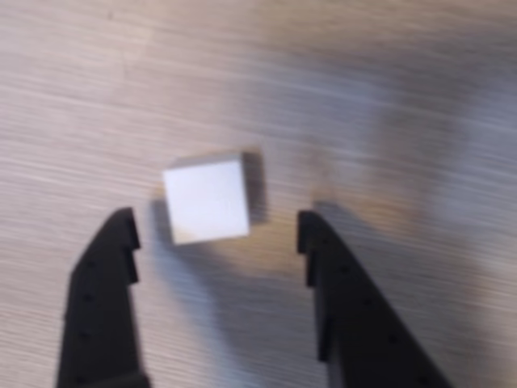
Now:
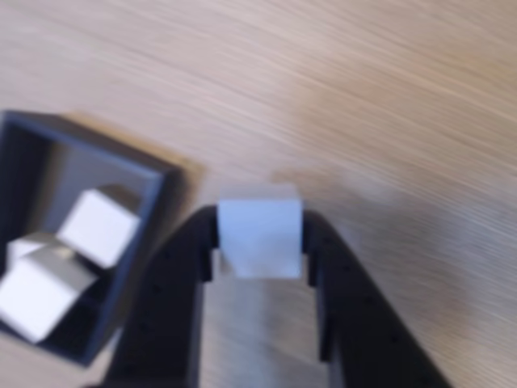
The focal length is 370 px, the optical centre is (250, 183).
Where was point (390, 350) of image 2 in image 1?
on the gripper
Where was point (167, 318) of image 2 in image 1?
on the gripper
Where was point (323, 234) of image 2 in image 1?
on the gripper
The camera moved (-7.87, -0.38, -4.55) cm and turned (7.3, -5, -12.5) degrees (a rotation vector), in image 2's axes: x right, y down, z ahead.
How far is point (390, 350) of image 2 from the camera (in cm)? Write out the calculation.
In image 1: it moves with the camera, so can't triangulate
Depth by eye ≈ 6.8 cm
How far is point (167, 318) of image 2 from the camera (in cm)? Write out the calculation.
In image 1: it moves with the camera, so can't triangulate
Depth by eye ≈ 7.9 cm
